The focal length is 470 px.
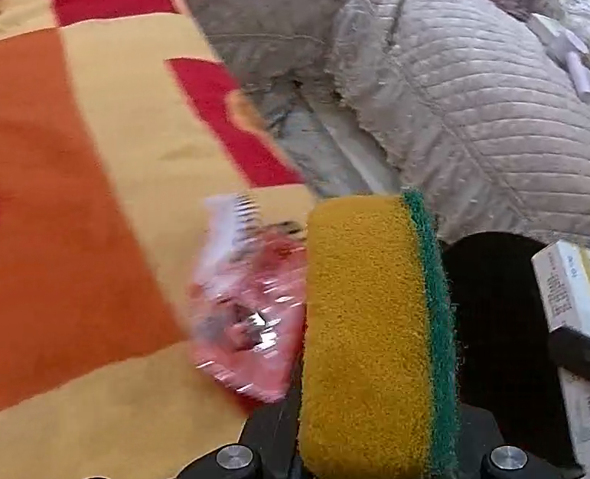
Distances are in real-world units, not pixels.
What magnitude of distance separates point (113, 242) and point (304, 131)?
95.3 centimetres

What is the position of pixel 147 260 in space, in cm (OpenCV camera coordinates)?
(-7.8, 1.0, 24.1)

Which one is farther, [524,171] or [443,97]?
[443,97]

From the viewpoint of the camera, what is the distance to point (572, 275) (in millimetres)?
202

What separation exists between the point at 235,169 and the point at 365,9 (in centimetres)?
91.3

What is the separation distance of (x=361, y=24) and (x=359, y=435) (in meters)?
1.119

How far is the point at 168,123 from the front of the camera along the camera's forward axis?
31.1 cm

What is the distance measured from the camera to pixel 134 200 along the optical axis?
0.861ft

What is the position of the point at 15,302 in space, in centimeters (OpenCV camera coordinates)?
(-14.4, 3.0, 20.9)

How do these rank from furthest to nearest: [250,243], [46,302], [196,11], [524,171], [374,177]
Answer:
1. [374,177]
2. [196,11]
3. [524,171]
4. [46,302]
5. [250,243]

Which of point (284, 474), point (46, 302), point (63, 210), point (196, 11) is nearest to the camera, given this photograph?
point (284, 474)

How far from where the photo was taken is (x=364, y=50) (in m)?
1.055

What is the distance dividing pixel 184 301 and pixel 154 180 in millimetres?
84

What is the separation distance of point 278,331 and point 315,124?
102.1 centimetres

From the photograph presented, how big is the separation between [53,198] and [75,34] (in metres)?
0.206

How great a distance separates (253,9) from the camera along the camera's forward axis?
99.3cm

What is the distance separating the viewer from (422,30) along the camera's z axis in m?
0.927

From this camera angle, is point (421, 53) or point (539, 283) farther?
point (421, 53)

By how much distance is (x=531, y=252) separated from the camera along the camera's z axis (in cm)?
35.2

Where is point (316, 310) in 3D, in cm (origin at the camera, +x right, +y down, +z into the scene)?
(0.4, 1.4, 9.6)

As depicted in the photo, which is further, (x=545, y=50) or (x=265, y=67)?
(x=265, y=67)

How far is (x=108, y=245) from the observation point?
0.788 ft

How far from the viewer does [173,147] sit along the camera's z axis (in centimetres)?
29.7
